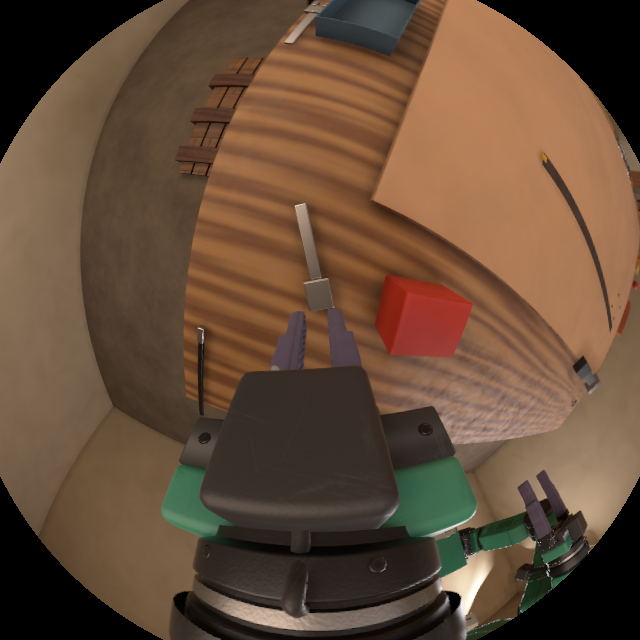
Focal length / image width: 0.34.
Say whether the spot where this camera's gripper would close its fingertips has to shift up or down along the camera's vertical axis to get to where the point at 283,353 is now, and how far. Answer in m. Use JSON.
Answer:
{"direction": "down", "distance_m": 0.018}

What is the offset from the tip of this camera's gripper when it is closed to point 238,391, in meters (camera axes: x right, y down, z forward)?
(-0.016, 0.016, -0.125)

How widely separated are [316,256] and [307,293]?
0.050 m

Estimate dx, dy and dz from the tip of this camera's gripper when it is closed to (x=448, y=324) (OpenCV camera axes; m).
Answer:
(0.159, 0.006, 0.061)

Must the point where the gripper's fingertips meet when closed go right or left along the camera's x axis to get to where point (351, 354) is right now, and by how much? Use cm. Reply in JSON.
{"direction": "right", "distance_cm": 1.8}

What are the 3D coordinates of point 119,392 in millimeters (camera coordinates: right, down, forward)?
(-2050, 741, 1421)

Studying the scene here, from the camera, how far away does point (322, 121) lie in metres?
0.193

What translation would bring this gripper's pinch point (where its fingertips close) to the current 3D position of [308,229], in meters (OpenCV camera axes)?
(-0.012, -0.112, 0.082)

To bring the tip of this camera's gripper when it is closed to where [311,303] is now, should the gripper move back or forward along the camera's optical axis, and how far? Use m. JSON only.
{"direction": "forward", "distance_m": 0.116}

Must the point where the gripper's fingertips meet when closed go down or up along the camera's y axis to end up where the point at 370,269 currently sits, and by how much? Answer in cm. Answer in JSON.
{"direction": "up", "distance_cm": 6.9}

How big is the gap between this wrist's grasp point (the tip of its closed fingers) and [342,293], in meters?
0.137

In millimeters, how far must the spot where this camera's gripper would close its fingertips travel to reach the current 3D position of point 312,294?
116

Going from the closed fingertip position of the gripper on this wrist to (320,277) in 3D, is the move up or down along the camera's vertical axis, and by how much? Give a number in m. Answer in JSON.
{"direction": "up", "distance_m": 0.055}

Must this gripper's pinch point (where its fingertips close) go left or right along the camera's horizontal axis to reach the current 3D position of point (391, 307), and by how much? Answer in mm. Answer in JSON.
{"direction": "right", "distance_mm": 90}

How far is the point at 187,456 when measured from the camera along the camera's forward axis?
0.046 m

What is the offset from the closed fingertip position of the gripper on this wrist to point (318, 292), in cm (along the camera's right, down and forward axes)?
(0.1, -3.6, 10.9)

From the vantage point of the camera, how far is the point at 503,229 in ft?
0.758

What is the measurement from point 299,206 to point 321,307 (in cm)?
13.5

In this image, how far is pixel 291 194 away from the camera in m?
0.238
